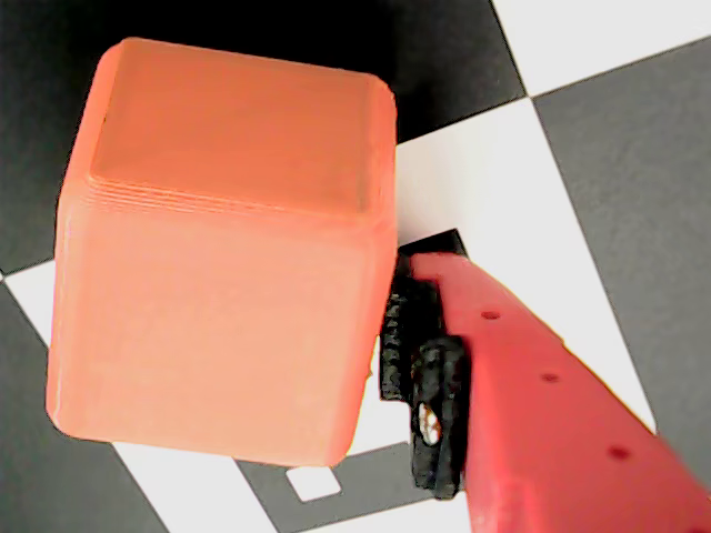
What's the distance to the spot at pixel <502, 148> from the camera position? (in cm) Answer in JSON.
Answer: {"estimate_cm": 6.2}
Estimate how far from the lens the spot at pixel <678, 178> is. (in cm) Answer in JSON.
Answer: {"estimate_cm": 6.4}
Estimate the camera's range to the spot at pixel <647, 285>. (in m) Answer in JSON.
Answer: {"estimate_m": 0.069}
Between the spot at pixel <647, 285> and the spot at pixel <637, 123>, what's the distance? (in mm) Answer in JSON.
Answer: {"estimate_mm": 16}
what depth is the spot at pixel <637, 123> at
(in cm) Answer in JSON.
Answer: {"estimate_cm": 6.1}
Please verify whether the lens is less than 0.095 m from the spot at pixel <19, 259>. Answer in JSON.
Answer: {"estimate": true}
